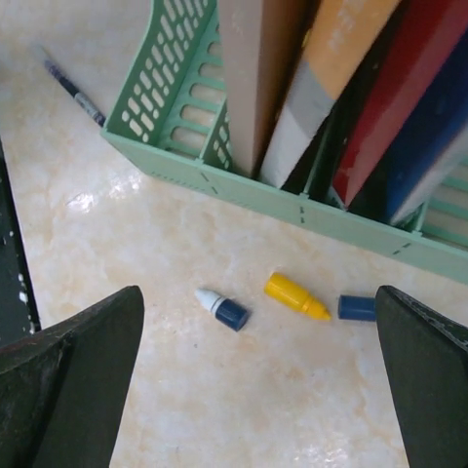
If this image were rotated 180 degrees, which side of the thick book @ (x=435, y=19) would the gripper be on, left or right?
right
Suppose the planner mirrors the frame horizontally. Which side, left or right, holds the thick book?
left
